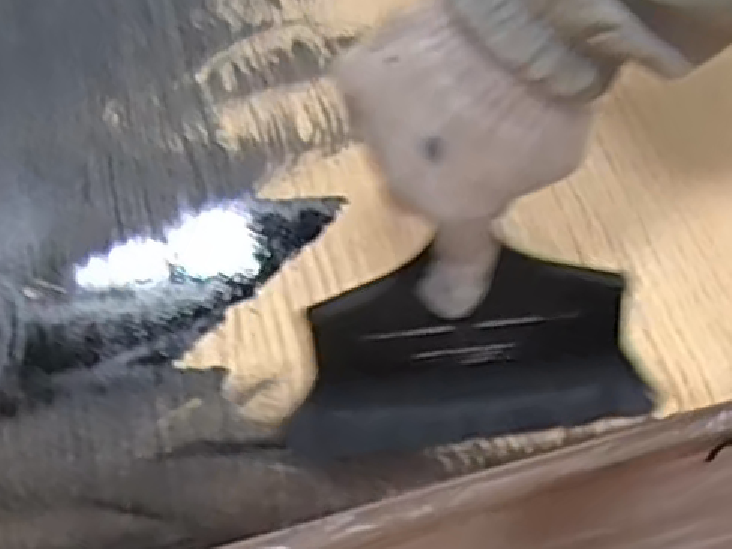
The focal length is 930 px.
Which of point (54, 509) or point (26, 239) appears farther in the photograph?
point (26, 239)

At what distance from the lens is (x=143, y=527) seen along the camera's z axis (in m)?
0.454

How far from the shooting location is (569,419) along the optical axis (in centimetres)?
47.9

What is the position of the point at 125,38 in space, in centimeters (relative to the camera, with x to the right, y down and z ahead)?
(-16.4, -16.1, 63.6)

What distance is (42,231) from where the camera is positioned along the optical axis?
55.2cm

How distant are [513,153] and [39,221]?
0.319 metres

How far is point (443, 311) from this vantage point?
17.80 inches

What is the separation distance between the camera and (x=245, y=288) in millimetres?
526

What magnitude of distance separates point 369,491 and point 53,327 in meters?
0.199

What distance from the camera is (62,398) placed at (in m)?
0.494

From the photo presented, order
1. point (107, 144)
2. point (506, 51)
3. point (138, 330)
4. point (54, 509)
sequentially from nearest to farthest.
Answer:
point (506, 51), point (54, 509), point (138, 330), point (107, 144)

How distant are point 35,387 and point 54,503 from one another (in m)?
0.068

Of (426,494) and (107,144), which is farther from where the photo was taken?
(107,144)

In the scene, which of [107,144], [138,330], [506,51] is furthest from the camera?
[107,144]

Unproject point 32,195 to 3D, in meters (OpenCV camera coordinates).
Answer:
(-0.203, -0.048, 0.567)

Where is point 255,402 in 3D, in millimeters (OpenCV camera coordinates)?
(-58, 67, 490)

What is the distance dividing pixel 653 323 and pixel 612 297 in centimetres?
5.7

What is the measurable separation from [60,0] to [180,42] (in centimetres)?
9.9

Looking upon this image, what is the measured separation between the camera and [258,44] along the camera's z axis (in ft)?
2.059

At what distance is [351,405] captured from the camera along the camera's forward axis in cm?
46.9

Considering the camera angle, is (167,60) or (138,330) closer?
(138,330)

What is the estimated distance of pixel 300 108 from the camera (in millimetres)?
593

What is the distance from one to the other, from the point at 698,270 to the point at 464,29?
0.247 meters
